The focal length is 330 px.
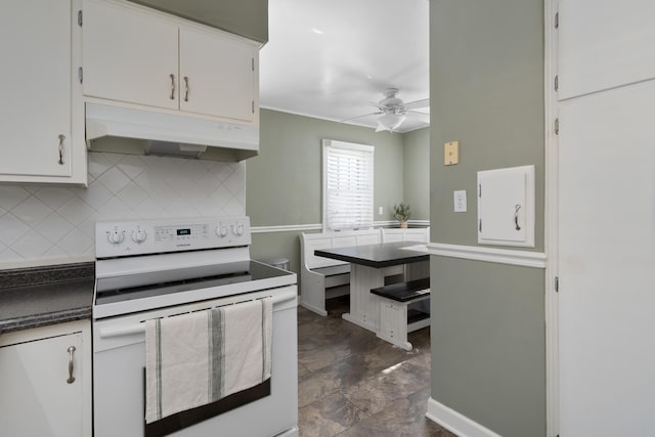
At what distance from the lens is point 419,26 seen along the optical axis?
2.48m

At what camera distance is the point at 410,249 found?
3752 millimetres

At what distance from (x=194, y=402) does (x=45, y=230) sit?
3.75ft

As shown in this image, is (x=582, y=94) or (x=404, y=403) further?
(x=404, y=403)

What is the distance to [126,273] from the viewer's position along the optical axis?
1.72 metres

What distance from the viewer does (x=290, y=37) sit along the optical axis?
2611 millimetres

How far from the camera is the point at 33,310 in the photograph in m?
1.23

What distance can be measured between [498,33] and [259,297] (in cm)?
176

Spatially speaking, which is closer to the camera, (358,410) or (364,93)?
(358,410)

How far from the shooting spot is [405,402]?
2.22m

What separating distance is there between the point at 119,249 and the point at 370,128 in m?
4.48

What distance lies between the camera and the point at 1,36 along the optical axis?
53.6 inches

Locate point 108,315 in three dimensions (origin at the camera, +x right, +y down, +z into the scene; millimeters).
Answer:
(-814, 362, 1241)

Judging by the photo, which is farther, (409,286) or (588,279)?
(409,286)

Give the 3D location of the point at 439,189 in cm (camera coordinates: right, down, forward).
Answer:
(67, -17, 198)

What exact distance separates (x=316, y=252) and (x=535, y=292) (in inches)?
94.4

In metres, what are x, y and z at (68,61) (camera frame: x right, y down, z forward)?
(-1.16, -0.70, 1.48)

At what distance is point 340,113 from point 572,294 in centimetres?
383

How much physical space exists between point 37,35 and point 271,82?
2.31m

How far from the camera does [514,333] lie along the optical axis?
162 cm

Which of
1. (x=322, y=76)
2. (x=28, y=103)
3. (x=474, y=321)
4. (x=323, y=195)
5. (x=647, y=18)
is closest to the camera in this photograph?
(x=647, y=18)

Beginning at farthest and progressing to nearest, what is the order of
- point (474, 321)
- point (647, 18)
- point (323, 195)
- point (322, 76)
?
1. point (323, 195)
2. point (322, 76)
3. point (474, 321)
4. point (647, 18)

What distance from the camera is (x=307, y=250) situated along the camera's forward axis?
4.54 metres
